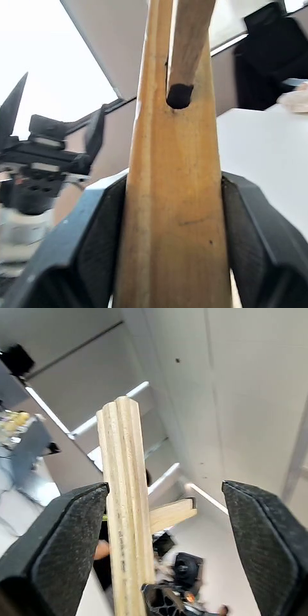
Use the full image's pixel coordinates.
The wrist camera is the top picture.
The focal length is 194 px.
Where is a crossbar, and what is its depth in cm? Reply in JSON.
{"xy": [188, 45], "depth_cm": 7.1}
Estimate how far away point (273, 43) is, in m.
1.331
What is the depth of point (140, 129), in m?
0.091
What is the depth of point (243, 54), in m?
1.353
